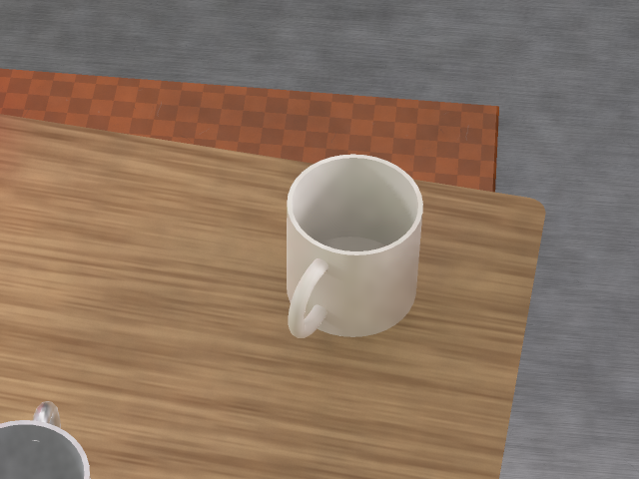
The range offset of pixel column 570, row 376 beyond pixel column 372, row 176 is 1.10 m.
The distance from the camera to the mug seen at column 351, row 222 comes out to 1.38 m.
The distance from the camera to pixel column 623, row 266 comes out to 2.56 m.
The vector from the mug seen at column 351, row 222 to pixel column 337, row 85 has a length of 1.39 m.
